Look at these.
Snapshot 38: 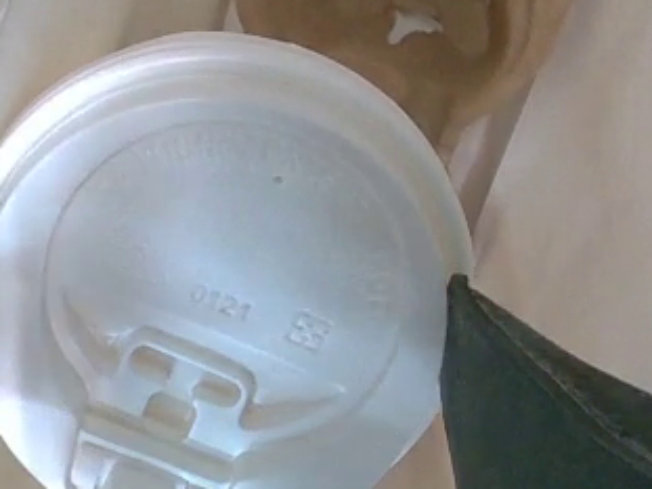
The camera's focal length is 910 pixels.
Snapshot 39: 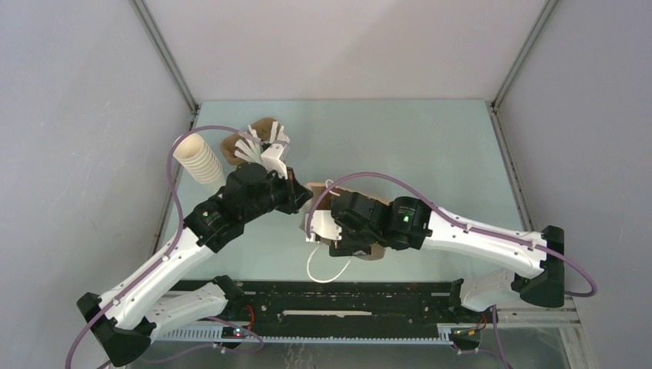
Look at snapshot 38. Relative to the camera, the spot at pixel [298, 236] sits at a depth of 14.3 cm.
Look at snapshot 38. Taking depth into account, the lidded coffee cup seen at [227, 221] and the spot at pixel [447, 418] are 4.5 cm apart.
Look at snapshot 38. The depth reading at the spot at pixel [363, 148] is 13.8 cm.
